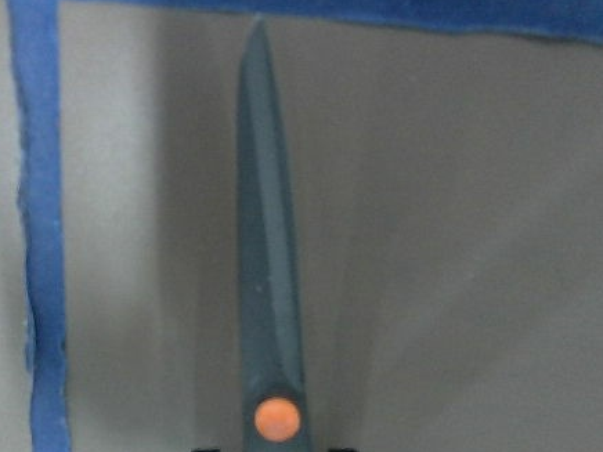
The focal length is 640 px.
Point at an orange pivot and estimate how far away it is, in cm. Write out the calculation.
Location: (277, 418)
Edges: (255, 419), (299, 419)
Size in pixels = 299 - 255 = 44 px
Actual size ~ 1.0 cm
Depth = focal length * actual size / size in pixels = 640 * 1.0 / 44 = 14.5 cm
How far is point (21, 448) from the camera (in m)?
0.16
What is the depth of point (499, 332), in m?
0.15
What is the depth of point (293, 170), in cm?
13.6
